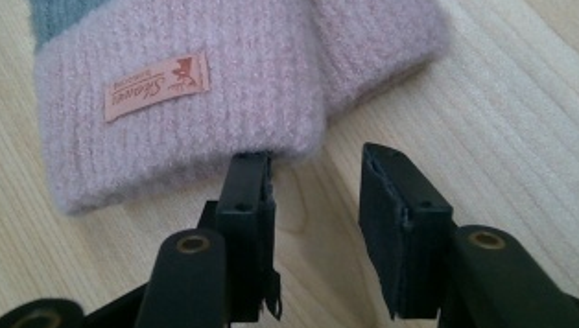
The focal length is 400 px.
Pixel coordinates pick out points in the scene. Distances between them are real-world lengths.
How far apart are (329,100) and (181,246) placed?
6.0cm

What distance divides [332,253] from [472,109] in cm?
6.1

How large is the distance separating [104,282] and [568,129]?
15.2 cm

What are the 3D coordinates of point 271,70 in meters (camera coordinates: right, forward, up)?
(-0.004, 0.102, 0.024)

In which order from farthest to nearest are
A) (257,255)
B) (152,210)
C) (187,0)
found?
(152,210)
(187,0)
(257,255)

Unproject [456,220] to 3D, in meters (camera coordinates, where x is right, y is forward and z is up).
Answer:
(0.050, 0.121, -0.017)

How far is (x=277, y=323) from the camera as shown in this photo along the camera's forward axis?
0.124 metres

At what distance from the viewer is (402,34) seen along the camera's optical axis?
11.0 centimetres

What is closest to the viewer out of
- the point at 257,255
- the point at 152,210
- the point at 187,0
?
the point at 257,255

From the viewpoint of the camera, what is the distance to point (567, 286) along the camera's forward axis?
0.386 feet

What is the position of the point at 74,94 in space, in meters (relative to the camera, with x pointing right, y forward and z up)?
(-0.061, 0.112, 0.020)

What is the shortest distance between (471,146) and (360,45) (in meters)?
0.047

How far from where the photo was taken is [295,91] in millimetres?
102

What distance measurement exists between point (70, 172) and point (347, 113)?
83 mm

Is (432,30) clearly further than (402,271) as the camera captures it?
Yes

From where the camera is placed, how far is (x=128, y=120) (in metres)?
0.106

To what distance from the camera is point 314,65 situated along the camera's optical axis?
106 millimetres

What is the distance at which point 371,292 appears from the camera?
0.122 m

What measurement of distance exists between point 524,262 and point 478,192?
61 millimetres

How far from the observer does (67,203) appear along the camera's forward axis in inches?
4.48

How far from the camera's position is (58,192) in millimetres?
113

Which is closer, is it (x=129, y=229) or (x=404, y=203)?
(x=404, y=203)

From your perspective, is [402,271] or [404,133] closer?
[402,271]
